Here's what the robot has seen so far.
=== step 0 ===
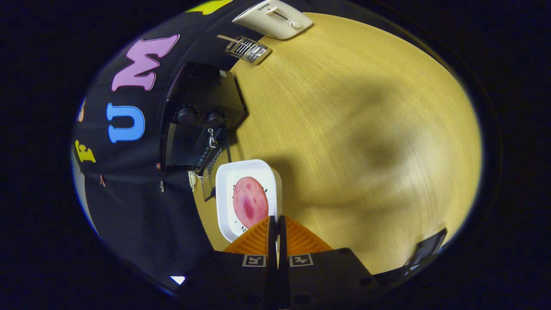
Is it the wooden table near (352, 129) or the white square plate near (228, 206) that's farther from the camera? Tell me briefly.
Farther: the white square plate

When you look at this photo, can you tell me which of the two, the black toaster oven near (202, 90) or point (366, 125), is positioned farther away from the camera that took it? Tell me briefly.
Farther: the black toaster oven near (202, 90)

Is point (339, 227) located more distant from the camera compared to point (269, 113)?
No.

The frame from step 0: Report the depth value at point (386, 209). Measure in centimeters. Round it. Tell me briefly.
Roughly 13 centimeters.

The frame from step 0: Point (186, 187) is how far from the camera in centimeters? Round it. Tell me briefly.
About 92 centimeters from the camera.

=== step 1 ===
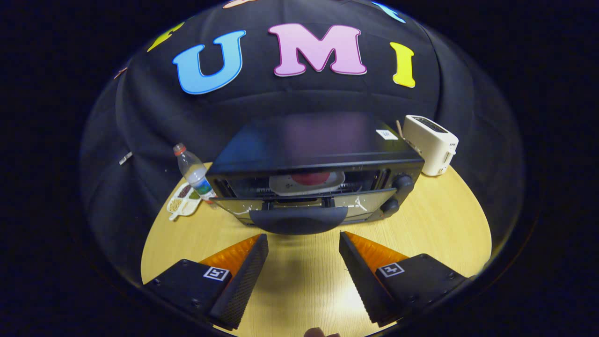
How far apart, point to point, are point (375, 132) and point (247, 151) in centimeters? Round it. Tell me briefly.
Straight line: 22 centimeters.

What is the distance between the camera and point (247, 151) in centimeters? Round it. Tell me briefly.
I'd say 22 centimeters.

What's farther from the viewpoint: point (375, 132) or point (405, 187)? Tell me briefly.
My answer is point (375, 132).

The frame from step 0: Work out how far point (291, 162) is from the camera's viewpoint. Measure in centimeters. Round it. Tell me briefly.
Roughly 23 centimeters from the viewpoint.

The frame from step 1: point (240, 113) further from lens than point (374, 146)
Yes.

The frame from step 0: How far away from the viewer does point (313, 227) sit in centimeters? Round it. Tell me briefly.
21 centimeters, roughly.

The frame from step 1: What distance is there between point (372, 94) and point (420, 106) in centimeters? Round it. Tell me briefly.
I'd say 34 centimeters.

